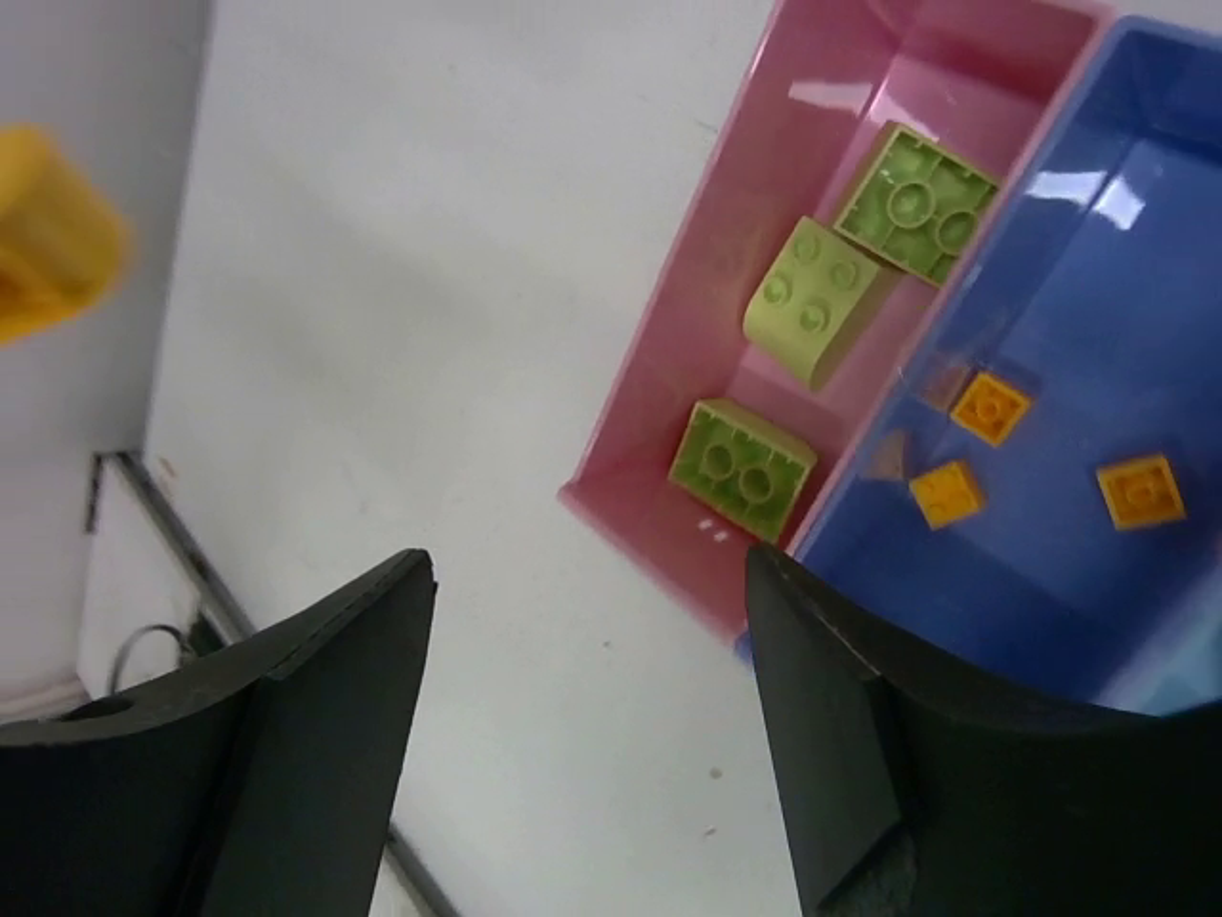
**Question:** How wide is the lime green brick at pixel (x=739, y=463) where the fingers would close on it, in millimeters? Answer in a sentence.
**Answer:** The lime green brick at pixel (x=739, y=463) has a width of 45 millimeters.

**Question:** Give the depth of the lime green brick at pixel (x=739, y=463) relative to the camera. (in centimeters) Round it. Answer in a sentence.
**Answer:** In camera coordinates, the lime green brick at pixel (x=739, y=463) has a depth of 26 centimeters.

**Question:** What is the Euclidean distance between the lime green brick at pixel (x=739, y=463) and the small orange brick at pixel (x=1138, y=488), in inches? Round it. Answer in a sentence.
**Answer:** A straight line from the lime green brick at pixel (x=739, y=463) to the small orange brick at pixel (x=1138, y=488) would be 4 inches long.

